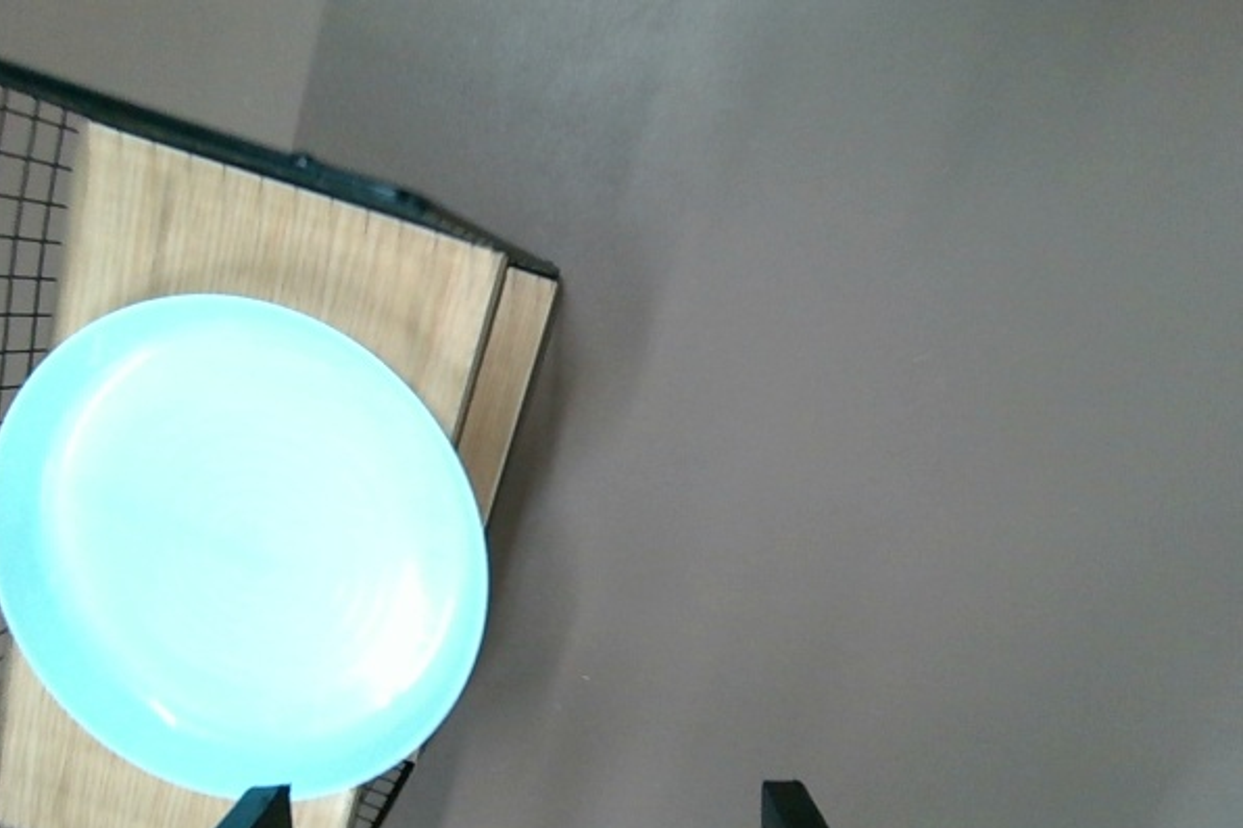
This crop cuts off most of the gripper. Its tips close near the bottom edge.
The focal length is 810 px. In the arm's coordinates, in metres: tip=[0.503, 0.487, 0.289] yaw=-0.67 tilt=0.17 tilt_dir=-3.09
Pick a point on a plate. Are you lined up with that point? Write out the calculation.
Plate: at (236, 547)
Spot straight below the gripper: (623, 493)
Offset right in the image ≈ -0.129 m
Offset up in the image ≈ 0.015 m, ignoring height (the point only appears below the landing spot because of the viewpoint)
Image right, in the arm's axes = (cos(yaw), sin(yaw)) = (cos(-0.67), sin(-0.67)) = (0.784, -0.621)
Image up, in the arm's axes = (-sin(yaw), cos(yaw)) = (0.621, 0.784)
Move = offset right × image right + offset up × image up = -0.129 × (0.784, -0.621) + 0.015 × (0.621, 0.784) = (-0.092, 0.092) m
Goal = tip + move = (0.503, 0.487) + (-0.092, 0.092) = (0.411, 0.579) m
Length of the move = √((-0.092)² + 0.092²) = 0.130 m
Lined up (within 0.02 m)? 0.130 ≥ 0.02, so no
